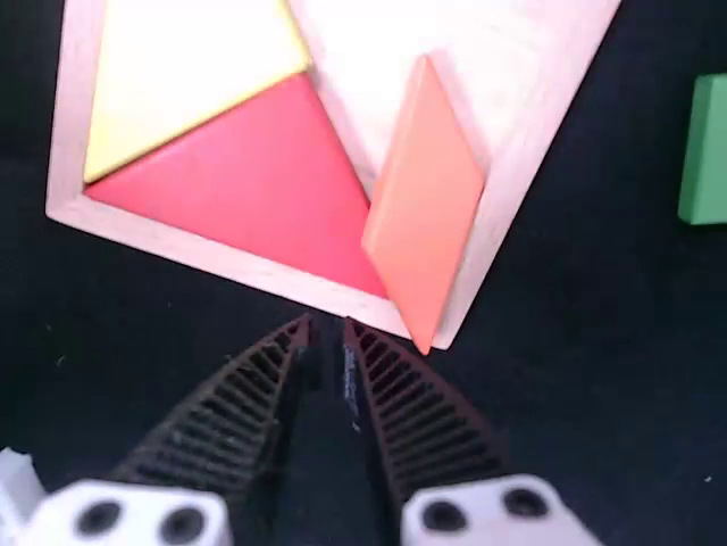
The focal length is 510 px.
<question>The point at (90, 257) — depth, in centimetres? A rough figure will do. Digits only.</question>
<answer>16</answer>
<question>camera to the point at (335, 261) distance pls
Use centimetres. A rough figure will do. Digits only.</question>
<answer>14</answer>
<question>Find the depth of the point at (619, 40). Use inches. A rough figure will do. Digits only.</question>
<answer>5</answer>
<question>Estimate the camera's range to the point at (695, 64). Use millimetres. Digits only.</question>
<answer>126</answer>
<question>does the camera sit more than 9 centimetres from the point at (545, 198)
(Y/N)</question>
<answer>Y.</answer>
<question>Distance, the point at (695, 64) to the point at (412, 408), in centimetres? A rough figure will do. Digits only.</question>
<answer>11</answer>
